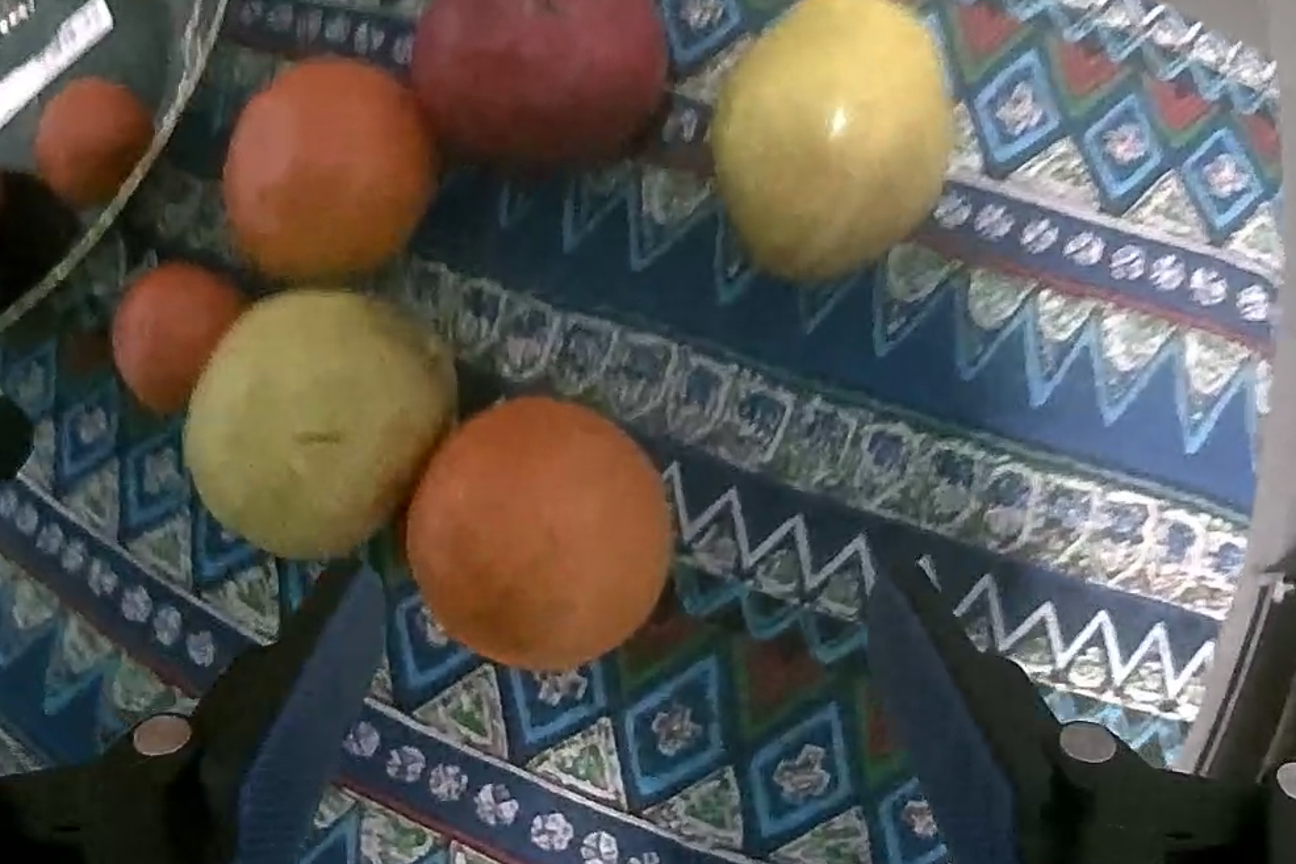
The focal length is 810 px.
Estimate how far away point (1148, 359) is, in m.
0.199
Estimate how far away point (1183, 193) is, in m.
0.207
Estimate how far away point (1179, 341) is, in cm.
19.7
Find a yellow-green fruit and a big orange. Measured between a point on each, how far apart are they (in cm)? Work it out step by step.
Yellow-green fruit: at (828, 140), depth ≈ 18.3 cm
Big orange: at (536, 538), depth ≈ 17.1 cm
Gap across the image ≈ 11.3 cm
Depth gap = 18.3 − 17.1 = 1.2 cm
Total distance = √(gap across the image² + depth gap²) = √(11.3² + 1.2²) = 11.4 cm
